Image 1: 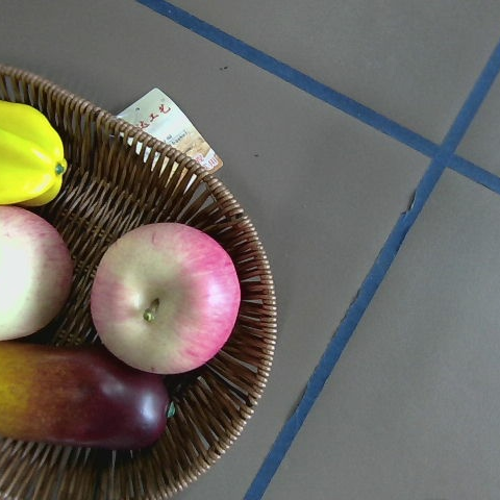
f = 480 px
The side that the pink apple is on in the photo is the left.
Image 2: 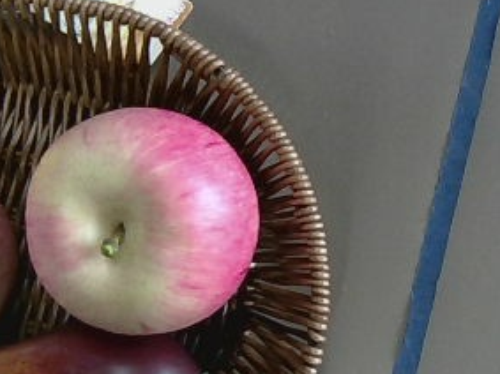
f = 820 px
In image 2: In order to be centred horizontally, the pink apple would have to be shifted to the right.
